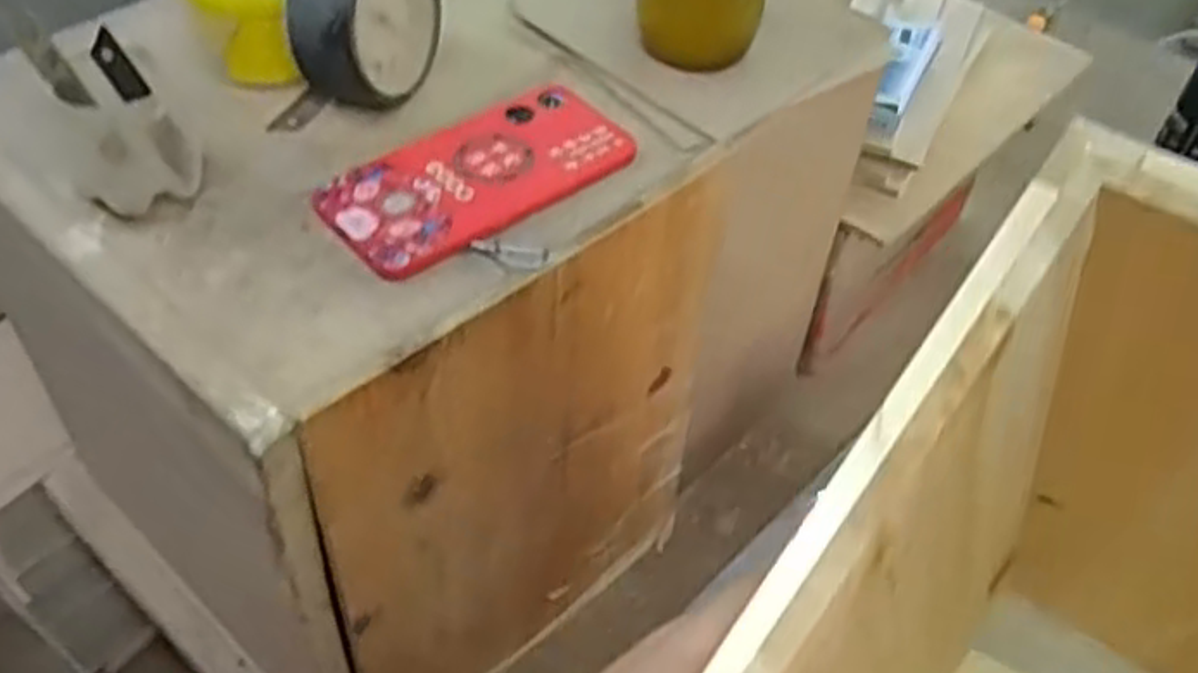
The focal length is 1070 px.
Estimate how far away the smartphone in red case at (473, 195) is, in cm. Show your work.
Opposite edges: (344, 243), (604, 114)
Actual size ≈ 15.4 cm
Size in pixels = √((604 - 344)² + (243 - 114)²) = 290 px
Depth = focal length · actual size / size in pixels = 1070 · 15.4 / 290 = 56.8 cm
